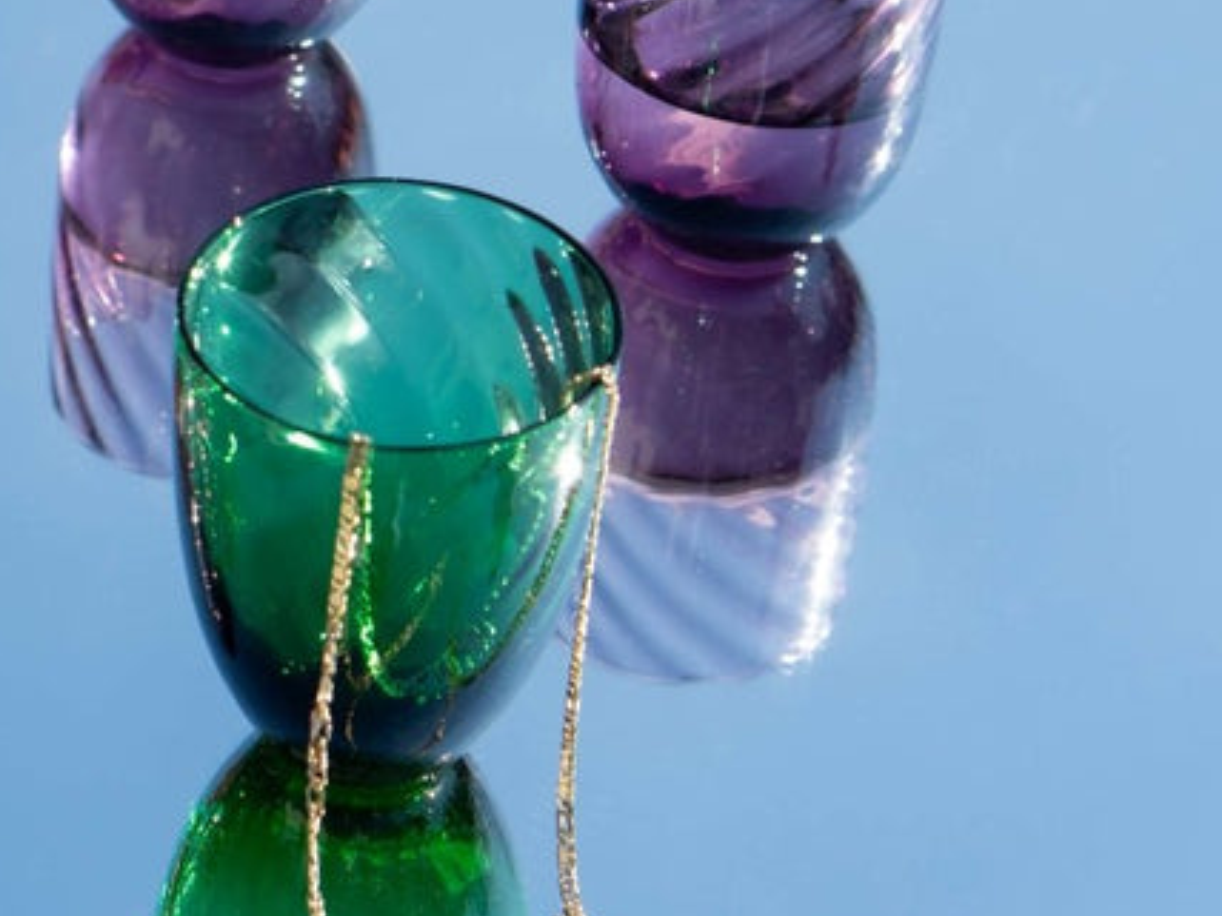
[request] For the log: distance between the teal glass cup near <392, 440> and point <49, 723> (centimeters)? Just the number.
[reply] 7.9
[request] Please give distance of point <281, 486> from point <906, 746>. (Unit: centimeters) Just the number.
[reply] 14.0
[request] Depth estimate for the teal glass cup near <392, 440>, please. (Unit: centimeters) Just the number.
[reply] 87.4
